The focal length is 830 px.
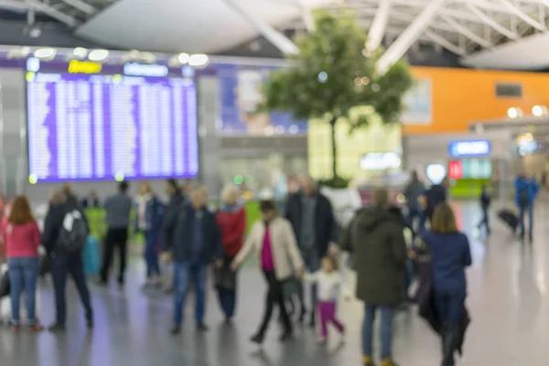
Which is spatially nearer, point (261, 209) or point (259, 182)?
point (261, 209)

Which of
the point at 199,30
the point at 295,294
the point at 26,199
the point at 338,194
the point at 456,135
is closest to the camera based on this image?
the point at 26,199

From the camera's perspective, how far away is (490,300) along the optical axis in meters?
10.5

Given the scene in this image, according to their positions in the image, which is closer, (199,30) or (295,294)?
(295,294)

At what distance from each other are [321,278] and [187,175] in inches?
366

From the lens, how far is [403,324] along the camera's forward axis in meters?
9.25

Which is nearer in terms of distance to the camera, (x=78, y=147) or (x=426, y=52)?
(x=78, y=147)

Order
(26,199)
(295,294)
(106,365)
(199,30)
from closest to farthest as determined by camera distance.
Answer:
(106,365)
(26,199)
(295,294)
(199,30)

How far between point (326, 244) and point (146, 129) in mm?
8550

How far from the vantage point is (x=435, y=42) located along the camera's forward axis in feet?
158

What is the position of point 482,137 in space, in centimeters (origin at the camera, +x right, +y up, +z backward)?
(1019, 222, -4081)

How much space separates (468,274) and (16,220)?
7.24 meters

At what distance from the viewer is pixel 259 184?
39.9 meters

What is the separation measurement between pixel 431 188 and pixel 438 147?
87.7 ft

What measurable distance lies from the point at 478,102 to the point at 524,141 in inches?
210

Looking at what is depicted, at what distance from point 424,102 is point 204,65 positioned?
41.9 ft

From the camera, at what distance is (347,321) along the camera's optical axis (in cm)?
955

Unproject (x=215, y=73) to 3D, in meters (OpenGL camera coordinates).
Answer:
(-1.24, 2.30, -17.55)

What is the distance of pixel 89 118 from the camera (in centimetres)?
1667

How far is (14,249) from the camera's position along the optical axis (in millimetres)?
9320

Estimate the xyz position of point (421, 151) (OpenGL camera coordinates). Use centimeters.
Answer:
(761, 164, -4319)

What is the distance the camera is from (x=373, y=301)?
7020mm

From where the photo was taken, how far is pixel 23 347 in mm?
8414
